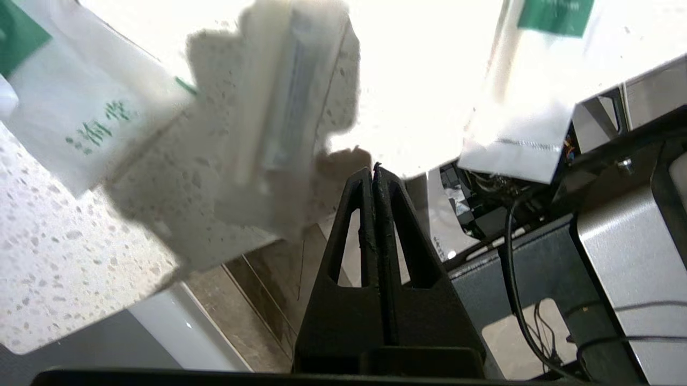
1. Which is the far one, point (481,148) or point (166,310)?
point (166,310)
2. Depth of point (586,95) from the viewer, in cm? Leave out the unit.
15
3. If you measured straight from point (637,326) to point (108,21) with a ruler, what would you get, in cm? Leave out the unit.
34
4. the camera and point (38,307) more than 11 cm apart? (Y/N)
Y
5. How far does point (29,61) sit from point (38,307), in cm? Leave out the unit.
13
